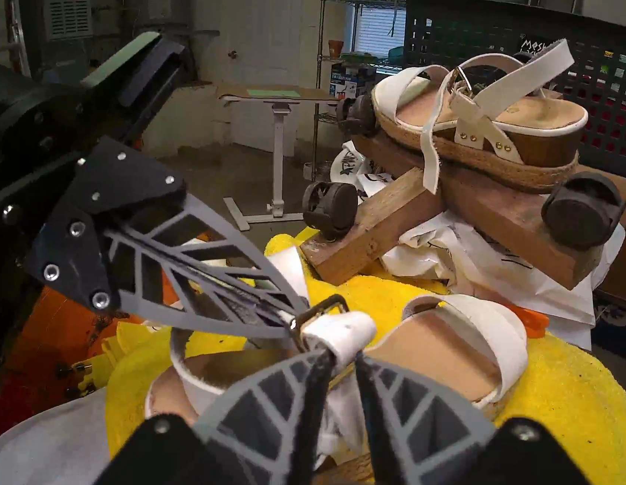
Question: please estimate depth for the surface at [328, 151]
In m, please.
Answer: 2.8

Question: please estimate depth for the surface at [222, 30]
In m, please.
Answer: 3.1

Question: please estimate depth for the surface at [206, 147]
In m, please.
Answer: 3.3

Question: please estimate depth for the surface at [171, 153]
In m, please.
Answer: 3.2

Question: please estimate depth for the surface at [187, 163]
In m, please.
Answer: 3.0

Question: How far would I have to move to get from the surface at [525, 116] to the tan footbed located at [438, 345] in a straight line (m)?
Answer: 0.2

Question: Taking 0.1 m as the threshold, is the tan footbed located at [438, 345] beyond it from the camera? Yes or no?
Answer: Yes.

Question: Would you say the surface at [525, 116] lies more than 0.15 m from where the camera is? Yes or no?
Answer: Yes.

